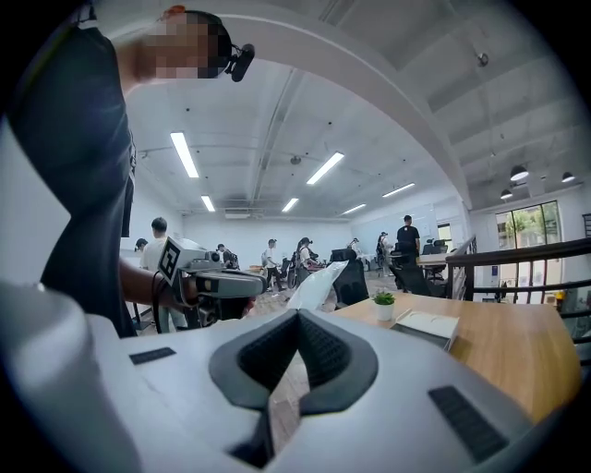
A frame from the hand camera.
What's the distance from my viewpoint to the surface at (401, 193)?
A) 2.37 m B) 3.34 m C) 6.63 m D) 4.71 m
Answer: D) 4.71 m
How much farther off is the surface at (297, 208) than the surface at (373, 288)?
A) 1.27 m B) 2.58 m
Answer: B) 2.58 m
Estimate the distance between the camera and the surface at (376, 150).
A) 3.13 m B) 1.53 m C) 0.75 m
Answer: A) 3.13 m
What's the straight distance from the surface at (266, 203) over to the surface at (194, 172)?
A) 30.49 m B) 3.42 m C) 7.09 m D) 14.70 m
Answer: B) 3.42 m
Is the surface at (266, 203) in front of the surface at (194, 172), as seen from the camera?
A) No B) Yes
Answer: A) No
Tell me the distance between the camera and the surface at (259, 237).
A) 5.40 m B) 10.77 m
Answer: A) 5.40 m
